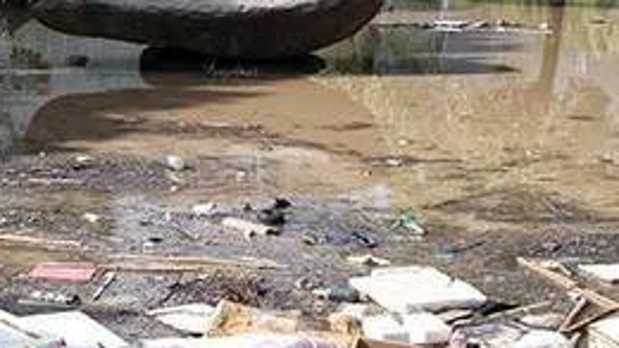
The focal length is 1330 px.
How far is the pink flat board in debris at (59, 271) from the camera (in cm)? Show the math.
Opposite edges: (30, 271), (95, 273)
Physical span ≈ 37.7 cm
Apparent span = √((95 − 30)² + (273 − 271)²) = 65 px
Distance = focal length × physical span ÷ apparent span = 1330 × 37.7 ÷ 65 = 771.4 cm
